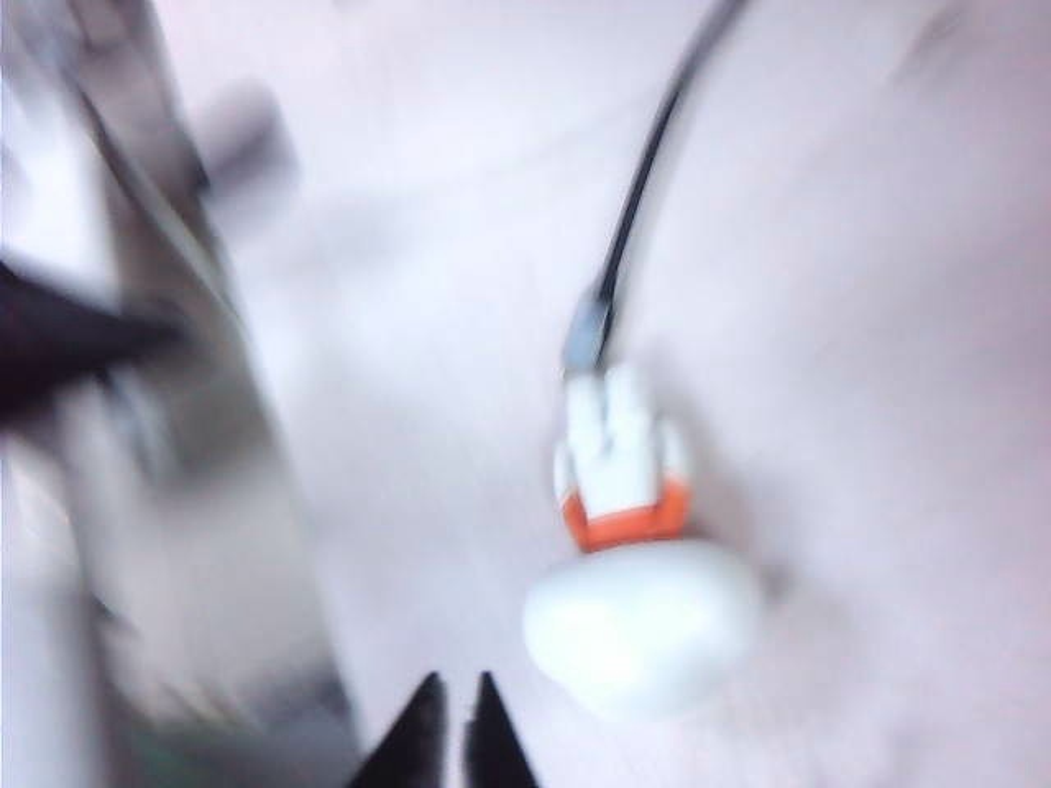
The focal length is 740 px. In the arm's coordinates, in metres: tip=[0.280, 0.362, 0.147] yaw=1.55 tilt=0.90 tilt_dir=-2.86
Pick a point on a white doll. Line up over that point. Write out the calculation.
White doll: at (642, 623)
Where the gripper would land: (627, 658)
Error right in the picture ≈ 0.003 m
Error up in the picture ≈ 0.008 m
Picture right, in the arm's axes = (cos(yaw), sin(yaw)) = (cos(1.55), sin(1.55)) = (0.021, 1.000)
Picture up, in the arm's axes = (-sin(yaw), cos(yaw)) = (-1.000, 0.021)
Move = error right × picture right + error up × picture up = 0.003 × (0.021, 1.000) + 0.008 × (-1.000, 0.021) = (-0.008, 0.003) m
Target = tip + move = (0.280, 0.362) + (-0.008, 0.003) = (0.272, 0.365) m
Distance to move = √((-0.008)² + 0.003²) = 0.009 m
Lined up already (within 0.02 m)? 0.009 < 0.02, so yes
